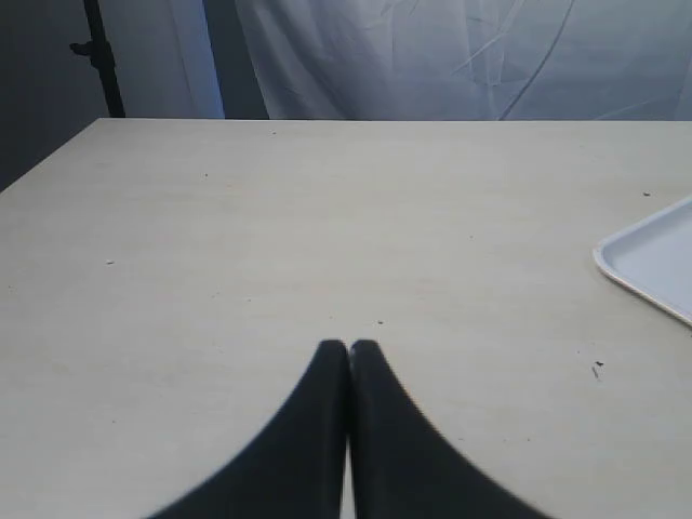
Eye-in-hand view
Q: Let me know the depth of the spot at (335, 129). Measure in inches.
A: 26.1 in.
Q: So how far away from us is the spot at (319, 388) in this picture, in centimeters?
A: 9.2 cm.
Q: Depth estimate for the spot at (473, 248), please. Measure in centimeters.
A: 44.0 cm.
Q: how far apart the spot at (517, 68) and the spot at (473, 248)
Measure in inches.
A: 16.6 in.
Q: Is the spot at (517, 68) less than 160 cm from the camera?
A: Yes.
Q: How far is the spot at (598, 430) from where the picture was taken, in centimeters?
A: 29.6 cm.
